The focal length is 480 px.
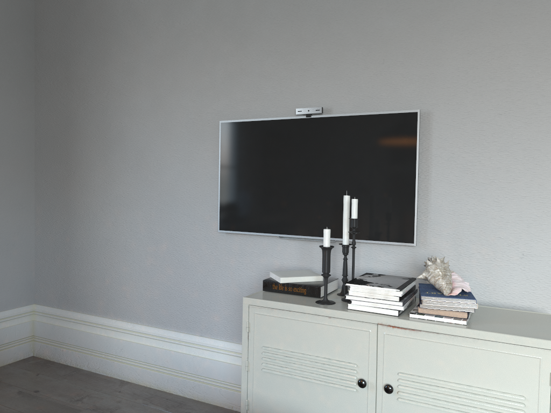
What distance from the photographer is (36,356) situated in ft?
11.0

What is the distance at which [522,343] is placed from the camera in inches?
59.8

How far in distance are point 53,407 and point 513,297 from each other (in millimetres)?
2387

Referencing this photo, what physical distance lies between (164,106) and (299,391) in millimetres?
1785

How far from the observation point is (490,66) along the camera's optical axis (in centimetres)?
201

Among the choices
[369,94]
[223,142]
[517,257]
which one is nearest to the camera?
[517,257]

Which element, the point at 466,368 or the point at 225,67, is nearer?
the point at 466,368

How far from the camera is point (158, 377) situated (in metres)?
2.84

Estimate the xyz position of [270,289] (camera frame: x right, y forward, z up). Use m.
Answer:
(-0.02, 2.10, -0.38)

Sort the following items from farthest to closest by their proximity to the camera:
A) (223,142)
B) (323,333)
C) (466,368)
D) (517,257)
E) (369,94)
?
(223,142) > (369,94) > (517,257) > (323,333) > (466,368)

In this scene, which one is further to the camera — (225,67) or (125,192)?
(125,192)

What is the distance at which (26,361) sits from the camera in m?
3.26

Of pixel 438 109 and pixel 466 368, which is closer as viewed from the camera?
pixel 466 368

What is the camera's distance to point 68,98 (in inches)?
126

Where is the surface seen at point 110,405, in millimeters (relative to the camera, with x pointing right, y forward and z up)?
(-910, 2624, -1113)

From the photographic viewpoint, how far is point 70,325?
3197 mm

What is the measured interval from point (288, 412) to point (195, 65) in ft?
6.15

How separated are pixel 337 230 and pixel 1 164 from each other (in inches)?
90.9

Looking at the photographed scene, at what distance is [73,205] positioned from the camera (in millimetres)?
3194

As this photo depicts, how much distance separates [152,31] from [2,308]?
6.80 ft

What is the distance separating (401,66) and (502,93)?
1.47ft

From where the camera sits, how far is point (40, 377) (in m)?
2.99

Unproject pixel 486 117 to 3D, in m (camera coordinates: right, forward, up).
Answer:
(0.90, 2.02, 0.36)
